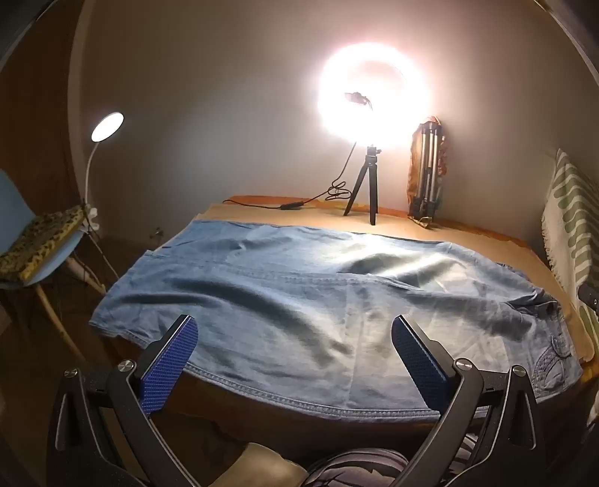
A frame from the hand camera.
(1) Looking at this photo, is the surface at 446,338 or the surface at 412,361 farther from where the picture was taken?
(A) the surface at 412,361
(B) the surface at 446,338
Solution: B
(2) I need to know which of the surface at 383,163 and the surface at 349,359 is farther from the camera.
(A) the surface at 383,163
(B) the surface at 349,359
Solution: A
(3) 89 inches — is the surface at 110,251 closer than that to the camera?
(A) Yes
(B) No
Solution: A
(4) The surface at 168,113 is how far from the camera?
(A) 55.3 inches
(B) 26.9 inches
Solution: B
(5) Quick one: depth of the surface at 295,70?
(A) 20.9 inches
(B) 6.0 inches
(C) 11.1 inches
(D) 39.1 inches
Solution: A
